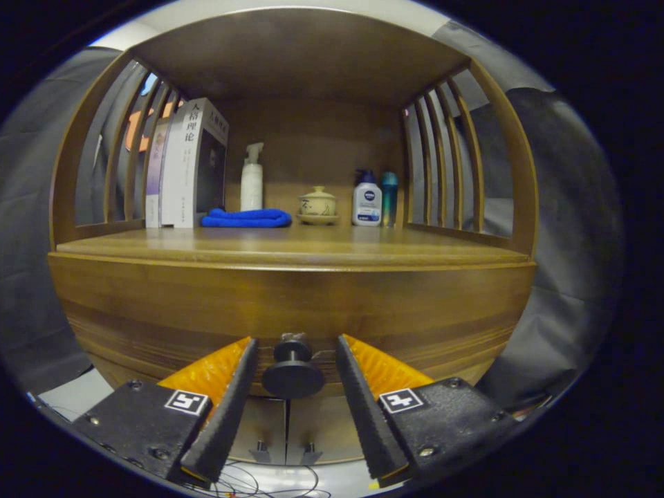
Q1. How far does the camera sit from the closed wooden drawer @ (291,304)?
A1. 13.6 cm

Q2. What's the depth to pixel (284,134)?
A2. 44.0 cm

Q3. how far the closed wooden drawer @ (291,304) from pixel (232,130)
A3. 49.8 cm

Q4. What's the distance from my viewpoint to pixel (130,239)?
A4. 16.6 cm

